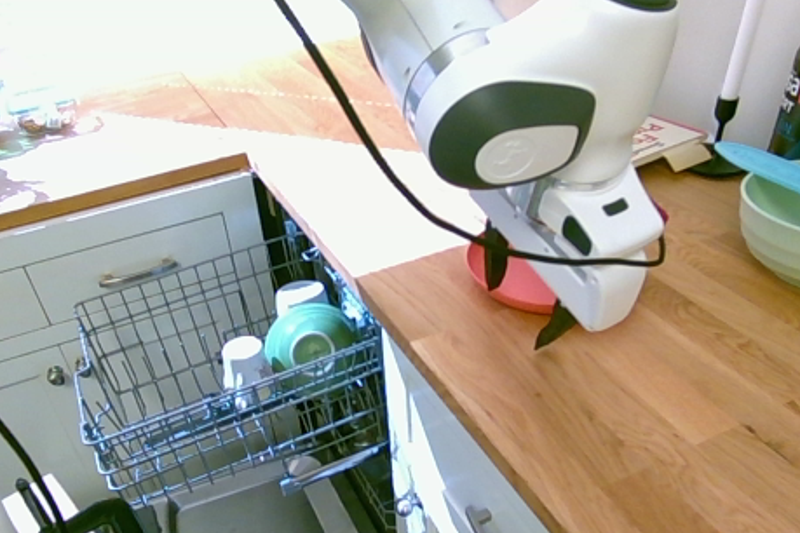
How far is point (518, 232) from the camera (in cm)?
61.0
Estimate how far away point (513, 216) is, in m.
0.608
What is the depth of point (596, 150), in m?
0.478
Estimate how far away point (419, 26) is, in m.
0.456
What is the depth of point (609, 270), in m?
0.516
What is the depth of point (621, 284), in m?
0.525
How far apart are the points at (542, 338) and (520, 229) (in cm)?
11.5
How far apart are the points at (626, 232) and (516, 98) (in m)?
0.152
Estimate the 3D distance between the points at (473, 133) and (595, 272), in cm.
16.7
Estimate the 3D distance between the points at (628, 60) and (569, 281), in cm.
19.3
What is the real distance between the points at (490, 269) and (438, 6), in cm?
29.6
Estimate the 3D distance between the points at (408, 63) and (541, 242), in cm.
20.4
